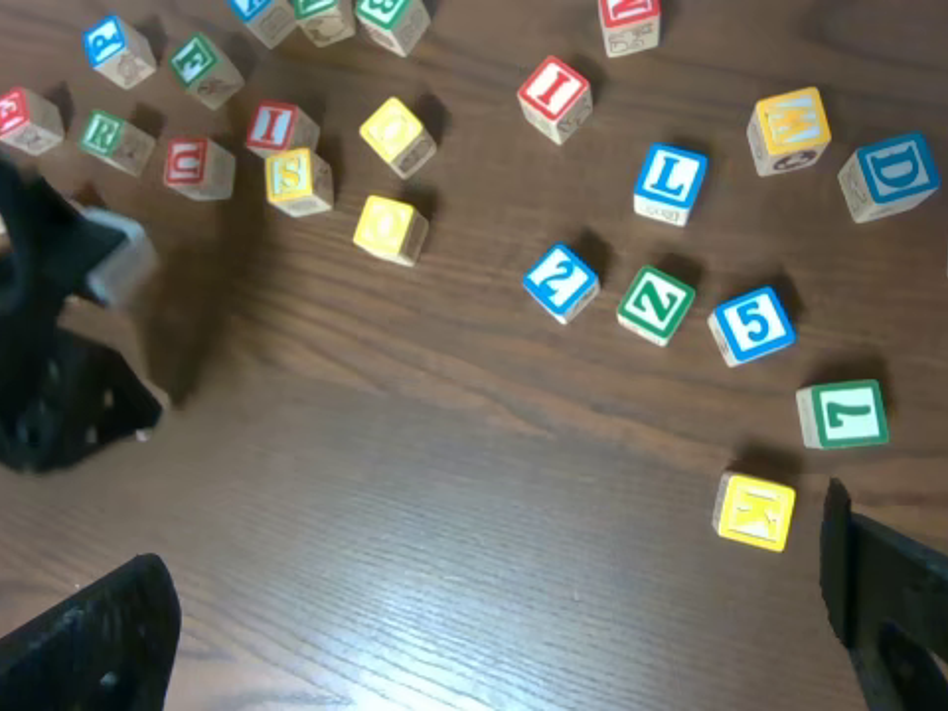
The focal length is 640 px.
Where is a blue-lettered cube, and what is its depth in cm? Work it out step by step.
Pixel: (559, 283)
Endpoints: (539, 260), (584, 304)
Apparent span = √((584 − 539)² + (304 − 260)²) = 63 px
Actual span ≈ 3.4 cm
Depth = focal length × actual span ÷ apparent span = 640 × 3.4 ÷ 63 = 34.5 cm
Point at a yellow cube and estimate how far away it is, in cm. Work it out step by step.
Pixel: (753, 506)
Endpoints: (746, 542), (761, 480)
Apparent span = √((761 − 746)² + (542 − 480)²) = 64 px
Actual span ≈ 3.0 cm
Depth = focal length × actual span ÷ apparent span = 640 × 3.0 ÷ 64 = 30.0 cm
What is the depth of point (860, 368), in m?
0.327
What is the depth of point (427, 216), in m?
0.394
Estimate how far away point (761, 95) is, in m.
0.355
